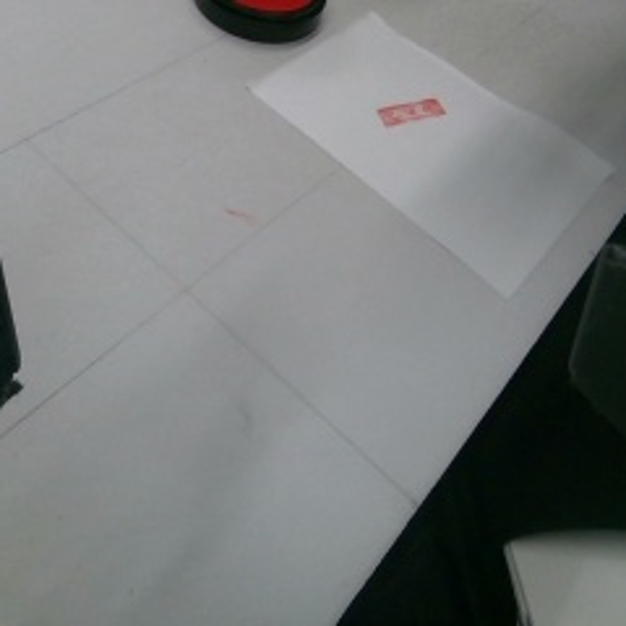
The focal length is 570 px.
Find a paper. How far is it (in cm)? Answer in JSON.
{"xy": [476, 168], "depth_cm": 26.7}
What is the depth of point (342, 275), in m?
0.223
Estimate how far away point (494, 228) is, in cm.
25.1
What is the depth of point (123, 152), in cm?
23.1
